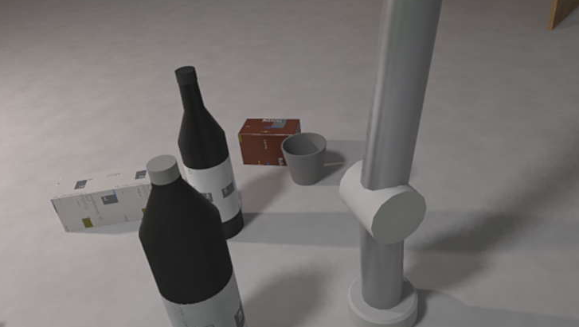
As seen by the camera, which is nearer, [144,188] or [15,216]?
[144,188]

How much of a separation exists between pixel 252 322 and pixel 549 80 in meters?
0.96

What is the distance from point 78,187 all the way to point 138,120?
1.346 feet

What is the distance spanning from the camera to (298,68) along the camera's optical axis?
1.44m

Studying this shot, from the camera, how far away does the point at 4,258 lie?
86.9 centimetres

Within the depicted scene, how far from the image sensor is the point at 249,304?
72.0cm

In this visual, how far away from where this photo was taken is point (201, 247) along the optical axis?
49.7cm

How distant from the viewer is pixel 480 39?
1471mm

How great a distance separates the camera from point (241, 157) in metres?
1.06

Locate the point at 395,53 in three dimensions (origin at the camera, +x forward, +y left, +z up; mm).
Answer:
(463, -101, 104)

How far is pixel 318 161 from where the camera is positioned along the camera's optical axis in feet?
3.01

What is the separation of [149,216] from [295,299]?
1.009 ft

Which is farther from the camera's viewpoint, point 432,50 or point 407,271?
point 407,271

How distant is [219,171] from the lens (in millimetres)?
772

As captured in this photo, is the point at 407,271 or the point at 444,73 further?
the point at 444,73

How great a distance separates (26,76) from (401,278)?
151.1cm

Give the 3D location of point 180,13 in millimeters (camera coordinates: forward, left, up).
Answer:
(2082, 467, 640)
